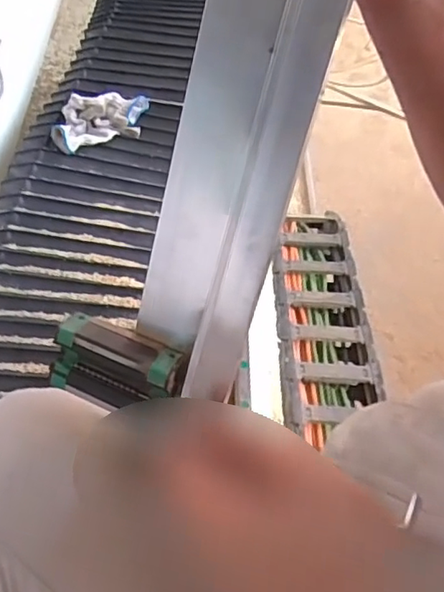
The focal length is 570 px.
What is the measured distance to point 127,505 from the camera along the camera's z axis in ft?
1.122

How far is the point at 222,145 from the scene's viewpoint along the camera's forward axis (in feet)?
2.366

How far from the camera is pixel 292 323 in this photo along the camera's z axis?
1.095 m

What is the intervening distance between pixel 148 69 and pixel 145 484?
0.950 metres

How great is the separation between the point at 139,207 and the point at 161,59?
1.225 feet

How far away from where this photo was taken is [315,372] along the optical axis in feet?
3.387

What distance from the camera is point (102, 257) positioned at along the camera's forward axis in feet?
2.868

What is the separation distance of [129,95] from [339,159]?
41.44 inches

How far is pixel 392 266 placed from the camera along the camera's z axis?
6.242 feet

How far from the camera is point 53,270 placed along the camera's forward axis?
2.777ft

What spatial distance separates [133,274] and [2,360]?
0.755 feet

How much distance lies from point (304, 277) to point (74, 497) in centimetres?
87.9

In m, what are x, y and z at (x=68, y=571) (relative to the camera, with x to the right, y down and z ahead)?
(-0.091, 0.160, 0.341)

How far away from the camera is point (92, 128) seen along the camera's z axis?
38.42 inches

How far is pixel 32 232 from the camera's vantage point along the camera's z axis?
873mm

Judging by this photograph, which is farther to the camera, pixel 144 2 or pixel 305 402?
pixel 144 2

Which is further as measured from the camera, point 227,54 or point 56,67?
point 56,67

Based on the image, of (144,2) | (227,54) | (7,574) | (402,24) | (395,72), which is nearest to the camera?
(402,24)

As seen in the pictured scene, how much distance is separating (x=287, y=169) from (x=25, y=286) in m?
0.618

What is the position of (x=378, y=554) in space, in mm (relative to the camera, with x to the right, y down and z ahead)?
(67, 114, 284)

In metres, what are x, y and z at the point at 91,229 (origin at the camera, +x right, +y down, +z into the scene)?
(-0.212, -0.107, 0.899)

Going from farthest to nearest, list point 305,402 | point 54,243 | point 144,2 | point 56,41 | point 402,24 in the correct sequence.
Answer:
point 56,41
point 144,2
point 305,402
point 54,243
point 402,24

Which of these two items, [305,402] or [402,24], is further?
[305,402]
